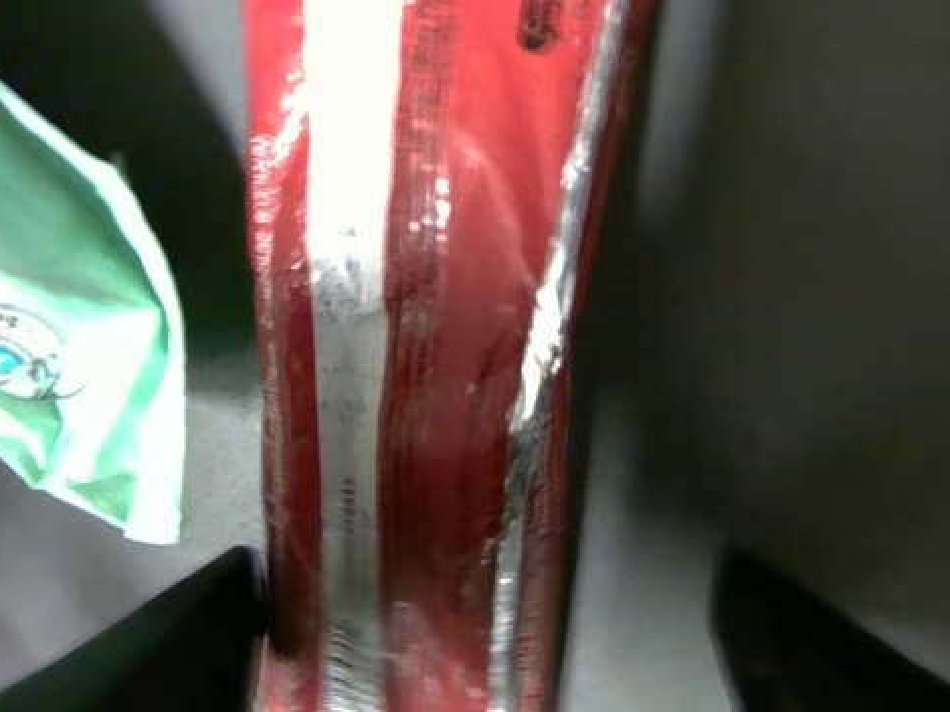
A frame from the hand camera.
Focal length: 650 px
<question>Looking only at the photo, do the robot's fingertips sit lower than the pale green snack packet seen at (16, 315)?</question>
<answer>Yes</answer>
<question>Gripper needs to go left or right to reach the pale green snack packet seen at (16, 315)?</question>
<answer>Left</answer>
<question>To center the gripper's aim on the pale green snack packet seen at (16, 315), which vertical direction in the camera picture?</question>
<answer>Up</answer>
